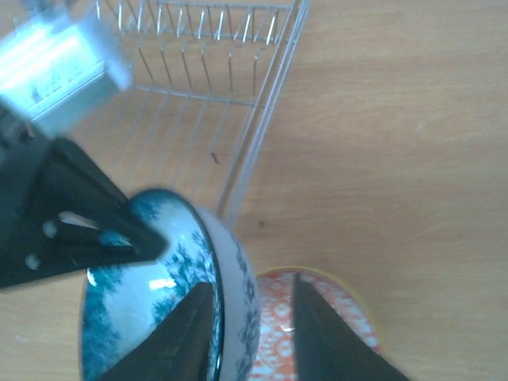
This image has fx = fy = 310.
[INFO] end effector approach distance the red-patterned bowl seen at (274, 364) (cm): 8.2
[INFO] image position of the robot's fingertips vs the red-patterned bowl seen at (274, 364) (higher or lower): higher
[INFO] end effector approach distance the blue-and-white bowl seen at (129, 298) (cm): 7.0
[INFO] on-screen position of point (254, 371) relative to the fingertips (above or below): below
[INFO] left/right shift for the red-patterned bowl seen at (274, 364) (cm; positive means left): -1.6
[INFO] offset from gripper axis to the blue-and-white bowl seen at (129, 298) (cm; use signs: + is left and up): 7.6, -7.1
